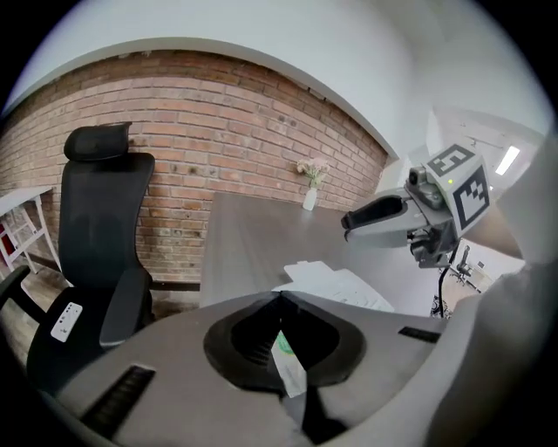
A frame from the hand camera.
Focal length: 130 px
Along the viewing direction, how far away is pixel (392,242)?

Approx. 12.5 centimetres.

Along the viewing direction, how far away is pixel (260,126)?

Approx. 58.3 centimetres.

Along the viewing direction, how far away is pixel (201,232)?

Approx. 71.1 centimetres.

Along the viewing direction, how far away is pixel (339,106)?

Approx. 61.8 centimetres.

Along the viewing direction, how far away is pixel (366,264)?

Approx. 33.3 centimetres.

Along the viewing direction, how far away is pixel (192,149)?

Approx. 51.5 centimetres.

